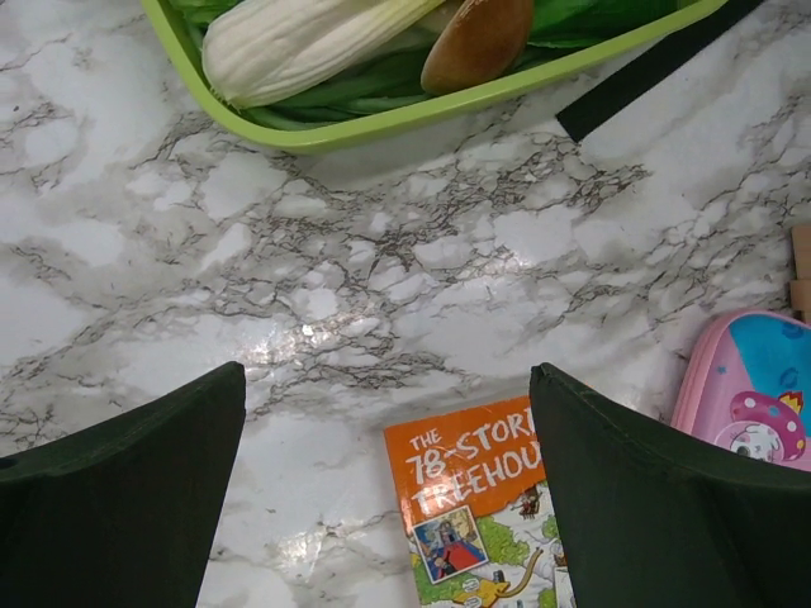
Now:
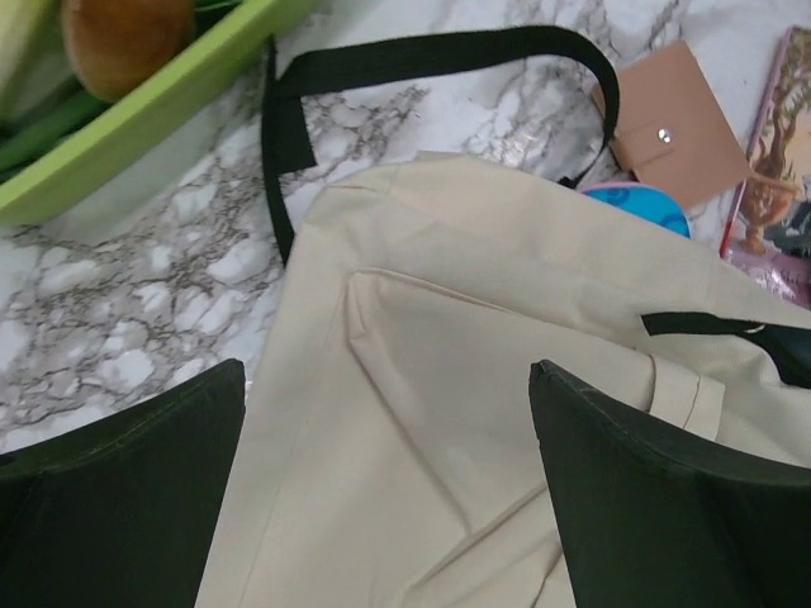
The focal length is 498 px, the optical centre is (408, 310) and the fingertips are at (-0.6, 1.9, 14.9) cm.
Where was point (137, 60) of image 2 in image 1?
[477, 70]
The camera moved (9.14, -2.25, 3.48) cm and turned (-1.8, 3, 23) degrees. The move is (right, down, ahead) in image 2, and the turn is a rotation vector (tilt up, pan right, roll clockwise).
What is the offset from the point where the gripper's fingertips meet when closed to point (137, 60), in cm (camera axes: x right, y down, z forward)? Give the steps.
In image 1: (477, 70)
Lens distortion: small
Corrected for the turn = (477, 70) rotated by (1.8, -3, -23) degrees = (349, 48)
Shift in x = 349 − 137 = 212 px
Pixels from centre = 349 − 408 = -59 px
Depth = (focal length × move right − pixels from centre × move ahead) / shift = (498 × 9.14 − (-59) × 3.48) / 212 = (4551.72 − (-205.32)) / 212 = 4757.04 / 212 = 22.4 cm
Right of the camera ≈ -12.3 cm
Down from the camera ≈ -11.4 cm
From the fingertips = (right, down, depth) − fingertips = (-12.3, -11.4, 22.4) − (-0.6, 1.9, 14.9) = (-11.7, -13.3, 7.5) cm
Between the fingers? no
